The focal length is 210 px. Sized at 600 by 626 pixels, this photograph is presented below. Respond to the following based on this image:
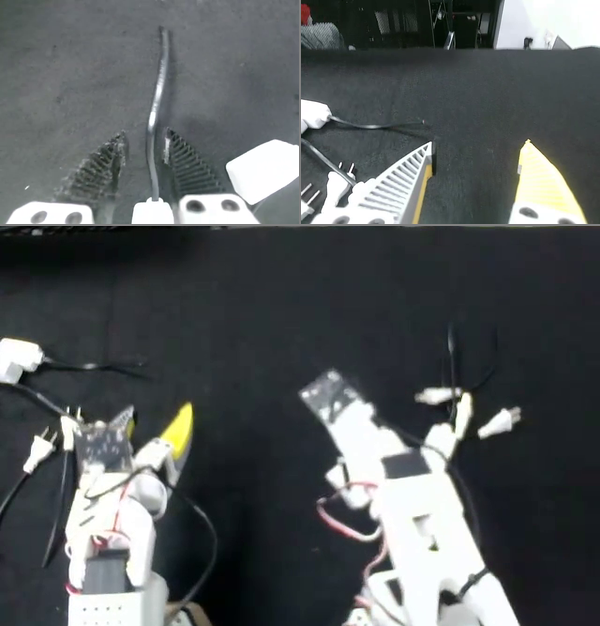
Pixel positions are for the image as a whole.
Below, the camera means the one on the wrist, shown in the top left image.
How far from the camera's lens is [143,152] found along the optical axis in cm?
15.8

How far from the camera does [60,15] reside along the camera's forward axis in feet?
0.44

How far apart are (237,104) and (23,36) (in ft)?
0.51

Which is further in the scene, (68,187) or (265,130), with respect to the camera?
(265,130)

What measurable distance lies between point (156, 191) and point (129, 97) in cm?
7.3

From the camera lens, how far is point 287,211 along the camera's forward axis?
18.9cm

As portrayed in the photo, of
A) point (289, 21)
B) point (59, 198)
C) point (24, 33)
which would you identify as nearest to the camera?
point (59, 198)

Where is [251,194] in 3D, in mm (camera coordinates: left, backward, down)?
(-76, -155, 62)

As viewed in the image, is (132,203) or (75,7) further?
(132,203)

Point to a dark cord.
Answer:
[159, 84]

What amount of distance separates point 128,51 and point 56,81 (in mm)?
52

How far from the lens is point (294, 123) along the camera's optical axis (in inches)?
6.86

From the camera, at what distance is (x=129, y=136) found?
15.5 cm

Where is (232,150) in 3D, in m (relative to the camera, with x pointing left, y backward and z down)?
(-0.068, -0.169, 0.033)

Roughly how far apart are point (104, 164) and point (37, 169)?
0.247ft

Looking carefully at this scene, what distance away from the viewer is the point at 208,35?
151mm

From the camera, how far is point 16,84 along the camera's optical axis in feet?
0.45

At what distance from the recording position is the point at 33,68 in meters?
0.14
